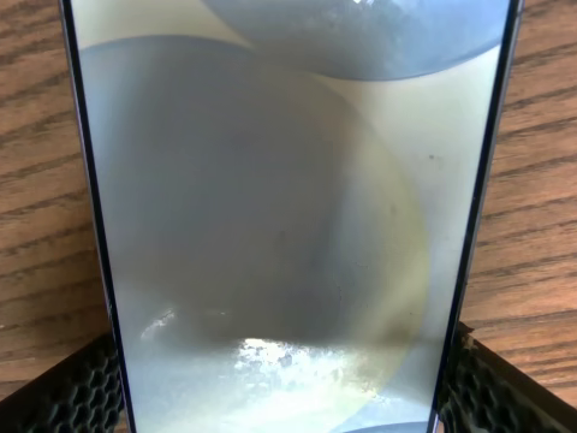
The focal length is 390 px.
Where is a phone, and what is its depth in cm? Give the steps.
Position in the image: (287, 119)
Edges: (94, 216), (479, 216)
Apparent span = 479 − 94 = 385 px
True span ≈ 7.4 cm
Distance from the camera = focal length × true span ÷ apparent span = 390 × 7.4 ÷ 385 = 7.5 cm
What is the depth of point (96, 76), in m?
0.067
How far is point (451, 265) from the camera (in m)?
0.078
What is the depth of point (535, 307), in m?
0.093
